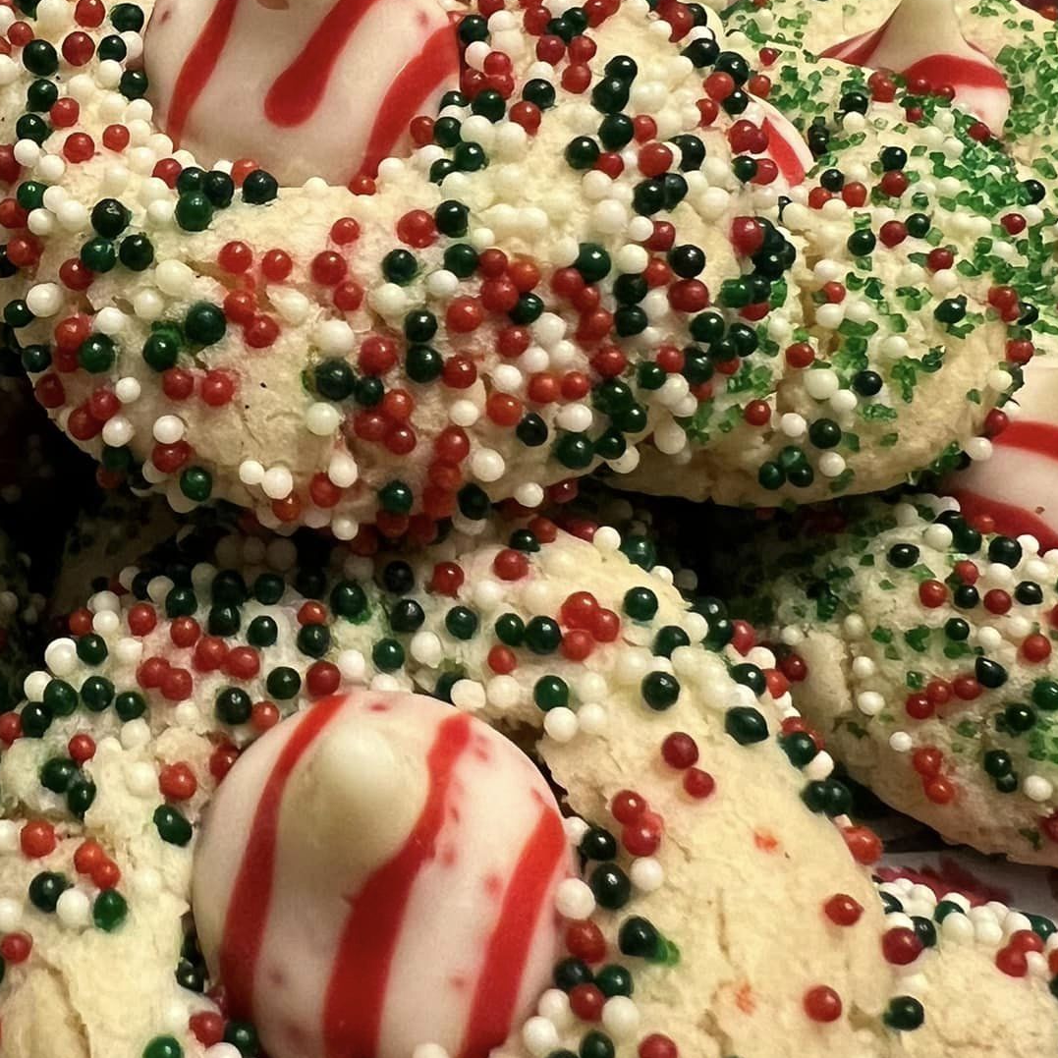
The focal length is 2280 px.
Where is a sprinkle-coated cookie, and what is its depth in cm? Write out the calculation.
Pixel: (880, 298)
Edge pixels: (796, 503), (945, 101)
Size in the image = sqrt((945 - 796)**2 + (503 - 101)**2) = 429 px
Actual size ~ 3.0 cm
Distance = focal length * actual size / size in the image = 2280 * 3.0 / 429 = 15.9 cm
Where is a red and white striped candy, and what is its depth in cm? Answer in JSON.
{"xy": [381, 885], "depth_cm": 13.4}
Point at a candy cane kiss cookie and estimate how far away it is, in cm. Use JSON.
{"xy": [353, 203], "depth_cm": 14.9}
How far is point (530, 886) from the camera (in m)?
0.137
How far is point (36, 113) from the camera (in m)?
0.151
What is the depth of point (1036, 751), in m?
0.158
